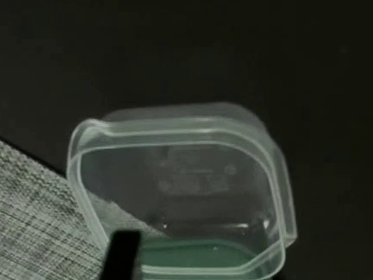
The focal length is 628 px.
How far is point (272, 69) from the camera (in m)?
0.242
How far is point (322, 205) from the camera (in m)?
0.291
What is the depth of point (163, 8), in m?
0.231
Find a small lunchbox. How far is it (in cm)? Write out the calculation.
Pixel: (186, 184)
Edge pixels: (78, 202), (291, 189)
Apparent span = sqrt((291 - 78)^2 + (202 - 189)^2) = 213 px
Actual span: about 10.6 cm
Depth = focal length * actual span / apparent span = 628 * 10.6 / 213 = 31.3 cm
